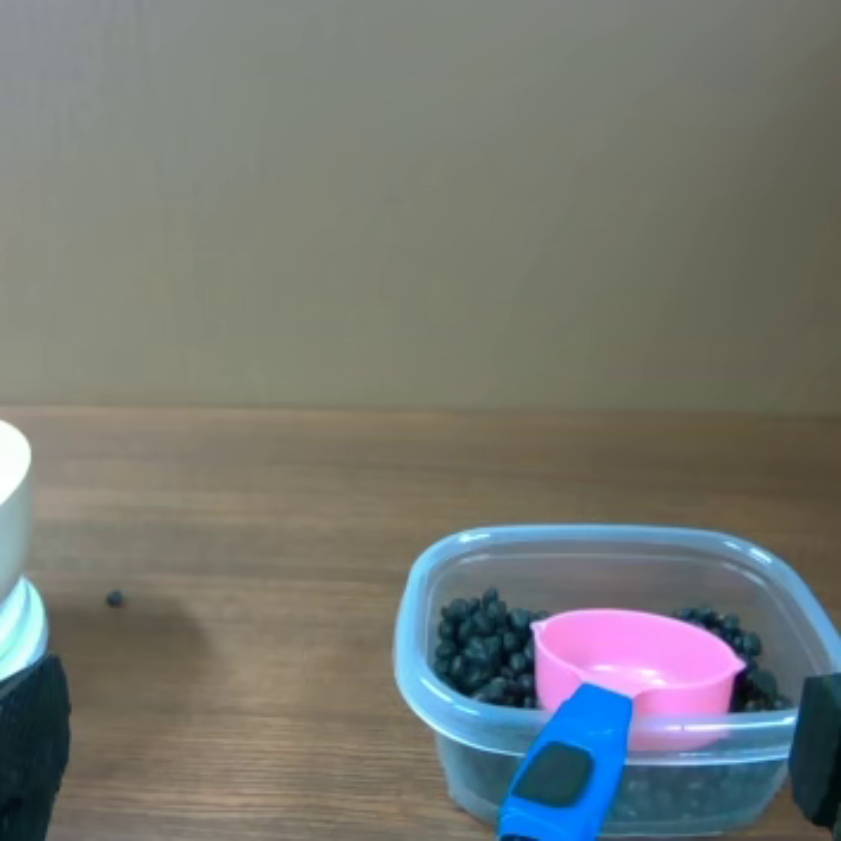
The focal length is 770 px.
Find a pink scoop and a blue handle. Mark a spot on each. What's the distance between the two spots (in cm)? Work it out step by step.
Pink scoop: pixel (645, 654), depth ≈ 30.4 cm
Blue handle: pixel (564, 785), depth ≈ 19.4 cm
Difference across the image ≈ 4.9 cm
Depth difference = 30.4 - 19.4 = 11.0 cm
Distance = √(difference across the image² + depth difference²) = √(4.9² + 11.0²) = 12.0 cm
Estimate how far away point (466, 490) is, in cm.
51.8
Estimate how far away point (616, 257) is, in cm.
58.8
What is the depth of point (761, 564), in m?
0.321
